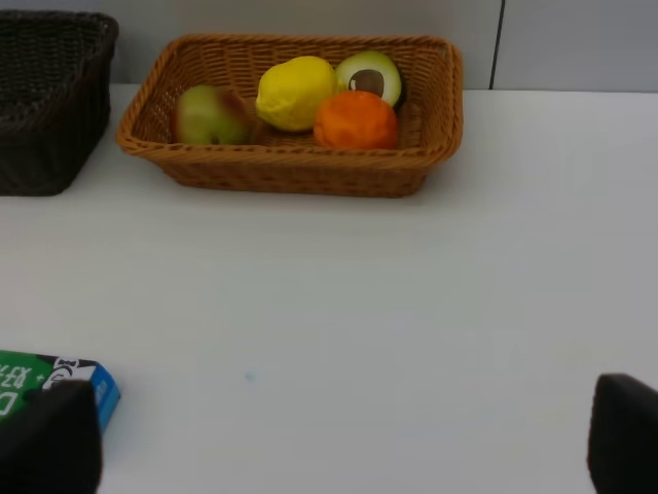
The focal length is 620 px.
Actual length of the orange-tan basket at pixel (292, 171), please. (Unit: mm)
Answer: 294 mm
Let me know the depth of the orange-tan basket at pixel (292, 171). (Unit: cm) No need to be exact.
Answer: 53 cm
